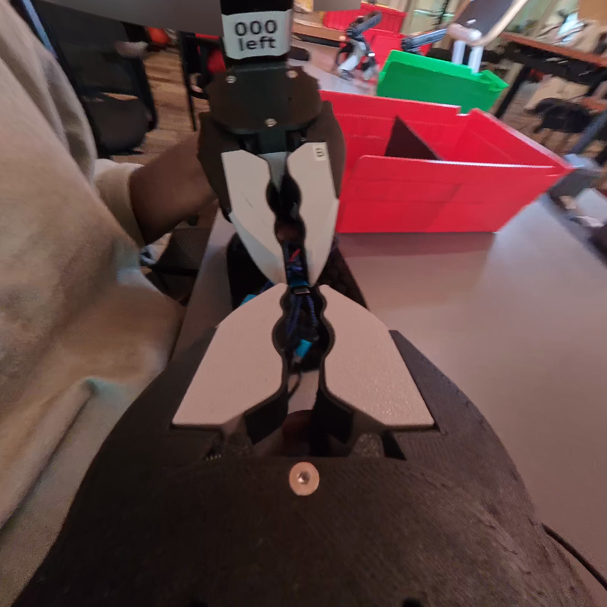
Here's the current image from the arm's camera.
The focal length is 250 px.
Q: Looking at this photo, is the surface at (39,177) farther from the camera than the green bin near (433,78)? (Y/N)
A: N
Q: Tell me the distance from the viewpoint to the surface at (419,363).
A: approximately 8.1cm
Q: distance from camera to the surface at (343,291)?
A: approximately 25.2cm
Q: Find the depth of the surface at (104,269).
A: approximately 20.8cm
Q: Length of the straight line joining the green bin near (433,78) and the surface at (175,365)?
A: approximately 85.0cm
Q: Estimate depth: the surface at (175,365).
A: approximately 7.9cm
